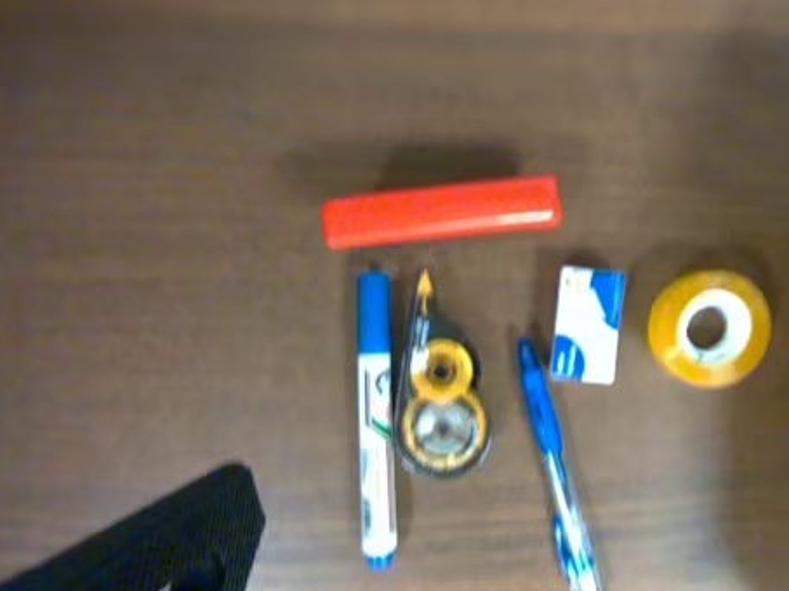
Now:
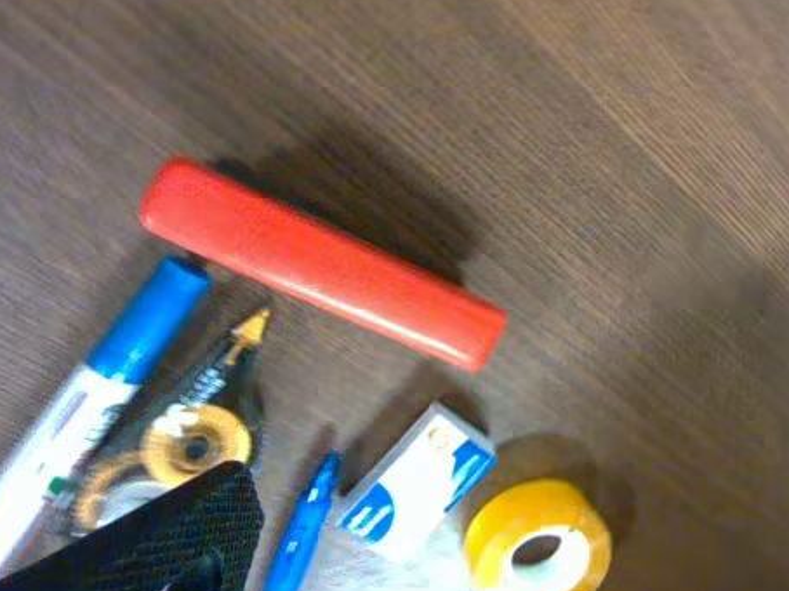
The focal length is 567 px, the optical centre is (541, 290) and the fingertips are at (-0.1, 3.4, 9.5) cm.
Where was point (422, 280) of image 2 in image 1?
[487, 184]
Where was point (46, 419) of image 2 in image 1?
[359, 397]
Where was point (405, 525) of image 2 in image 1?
[593, 353]
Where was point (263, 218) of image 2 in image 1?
[384, 204]
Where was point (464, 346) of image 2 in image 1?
[540, 206]
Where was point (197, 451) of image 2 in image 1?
[442, 371]
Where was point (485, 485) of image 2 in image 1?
[636, 302]
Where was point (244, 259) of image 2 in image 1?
[387, 231]
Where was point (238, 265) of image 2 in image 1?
[387, 236]
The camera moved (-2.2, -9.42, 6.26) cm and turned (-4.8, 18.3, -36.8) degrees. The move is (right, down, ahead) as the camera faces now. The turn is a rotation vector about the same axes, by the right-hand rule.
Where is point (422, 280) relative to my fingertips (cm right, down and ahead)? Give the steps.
Same point in image 1: (487, 184)
Lens distortion: small
Without the rotation = (487, 184) rotated by (4.8, -18.3, 36.8) degrees = (402, 57)
Parallax in y = 57 - 280 = -223 px
Pixels from centre = 57 - 290 = -233 px
Depth = (focal length * move down - pixels from centre * move ahead) / parallax = (567 * (-9.42) - (-233) * 6.26) / (-223) = (-5341.14 - (-1458.58)) / (-223) = -3882.56 / (-223) = 17.4 cm
Right of the camera = (x - centre x) * depth / focal length = (422 - 541) * 17.4 / 567 = -3.7 cm
Down from the camera = (y - centre y) * depth / focal length = (280 - 290) * 17.4 / 567 = -0.3 cm
From the fingertips = (right, down, depth) - fingertips = (-3.7, -0.3, 17.4) - (-0.1, 3.4, 9.5) = (-3.6, -3.7, 7.9) cm
Is that point where the fingertips would close? no
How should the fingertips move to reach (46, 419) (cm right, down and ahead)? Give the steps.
Same point in image 1: (359, 397)
Lens distortion: small
Without the rotation = (359, 397) rotated by (4.8, -18.3, 36.8) degrees = (122, 149)
Parallax in y = 149 - 419 = -270 px
Pixels from centre = 149 - 290 = -141 px
Depth = (focal length * move down - pixels from centre * move ahead) / parallax = (567 * (-9.42) - (-141) * 6.26) / (-270) = (-5341.14 - (-882.66)) / (-270) = -4458.48 / (-270) = 16.5 cm
Right of the camera: about -14.6 cm
Down from the camera: about 3.8 cm
From the fingertips = (right, down, depth) - fingertips = (-14.6, 3.8, 16.5) - (-0.1, 3.4, 9.5) = (-14.5, 0.4, 7.0) cm
Is that point where the fingertips would close? no
